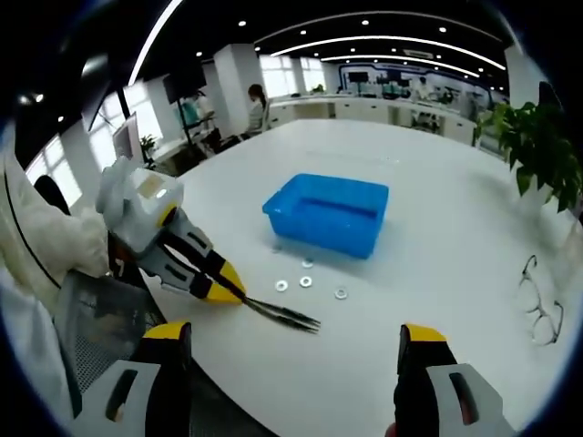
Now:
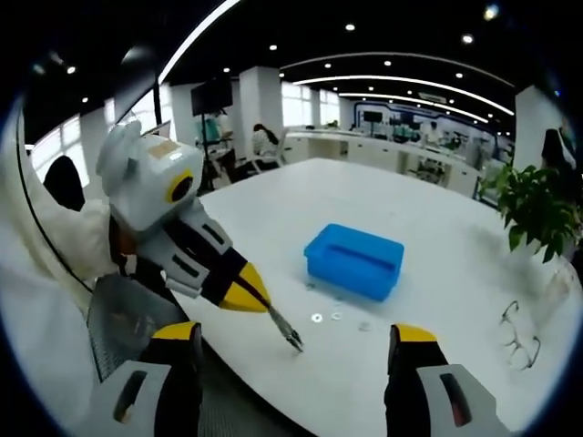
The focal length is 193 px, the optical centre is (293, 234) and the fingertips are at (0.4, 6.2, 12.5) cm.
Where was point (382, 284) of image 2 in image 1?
[364, 237]
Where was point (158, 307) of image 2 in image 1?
[127, 294]
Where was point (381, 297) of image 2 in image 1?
[364, 253]
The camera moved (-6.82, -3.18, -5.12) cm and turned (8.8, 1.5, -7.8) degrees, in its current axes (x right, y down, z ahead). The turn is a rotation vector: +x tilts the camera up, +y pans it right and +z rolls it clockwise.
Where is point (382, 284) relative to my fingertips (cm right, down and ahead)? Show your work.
Match in image 1: (364, 237)
Lens distortion: too large to triangulate
Depth ~ 27.2 cm
Right of the camera ~ 13.9 cm
Down from the camera ~ 7.8 cm
From the fingertips = (right, down, depth) - fingertips = (13.9, 7.8, 27.2) - (0.4, 6.2, 12.5) = (13.5, 1.6, 14.7) cm
Between the fingers? no
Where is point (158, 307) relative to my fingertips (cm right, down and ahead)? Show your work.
Match in image 1: (127, 294)
Lens distortion: too large to triangulate
Depth ~ 24.8 cm
Right of the camera ~ -22.4 cm
Down from the camera ~ 12.1 cm
From the fingertips = (right, down, depth) - fingertips = (-22.4, 12.1, 24.8) - (0.4, 6.2, 12.5) = (-22.8, 5.9, 12.3) cm
Between the fingers? no
